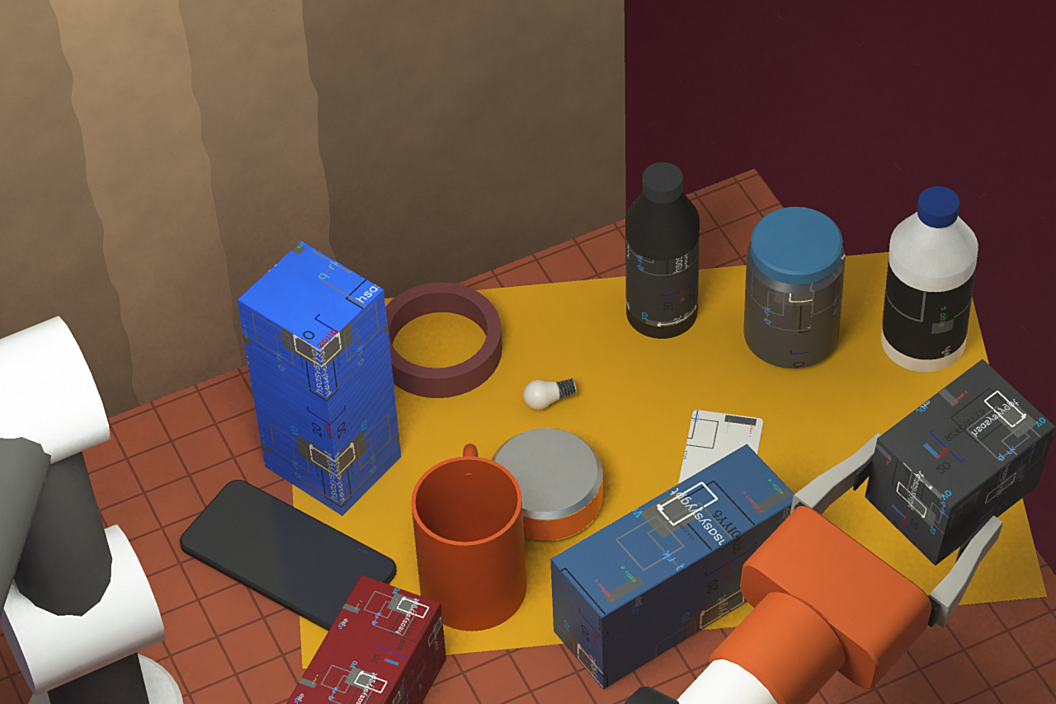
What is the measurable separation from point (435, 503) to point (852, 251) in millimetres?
1523

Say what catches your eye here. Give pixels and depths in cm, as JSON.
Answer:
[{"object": "jar", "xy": [794, 288], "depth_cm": 220.7}, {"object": "box", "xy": [321, 376], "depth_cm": 208.0}]

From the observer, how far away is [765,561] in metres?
1.926

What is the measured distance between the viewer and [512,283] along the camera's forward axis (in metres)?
2.348

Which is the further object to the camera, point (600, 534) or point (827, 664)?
point (600, 534)

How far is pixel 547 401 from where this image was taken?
225.2 cm

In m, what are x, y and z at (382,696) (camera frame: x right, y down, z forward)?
(-0.099, 0.236, 2.020)

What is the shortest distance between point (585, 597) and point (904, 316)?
36.9 cm

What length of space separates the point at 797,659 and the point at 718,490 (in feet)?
0.773

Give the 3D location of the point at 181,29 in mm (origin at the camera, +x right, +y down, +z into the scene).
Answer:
(-279, -260, 2380)

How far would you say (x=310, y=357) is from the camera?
6.796ft

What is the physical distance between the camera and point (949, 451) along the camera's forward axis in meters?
1.957

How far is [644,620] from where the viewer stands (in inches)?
81.57

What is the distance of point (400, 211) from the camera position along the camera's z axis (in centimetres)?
266.2

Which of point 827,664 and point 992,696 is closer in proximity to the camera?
point 827,664

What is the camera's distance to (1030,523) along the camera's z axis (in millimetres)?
3299

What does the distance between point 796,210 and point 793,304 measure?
7.3cm

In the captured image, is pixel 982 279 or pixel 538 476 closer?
pixel 538 476
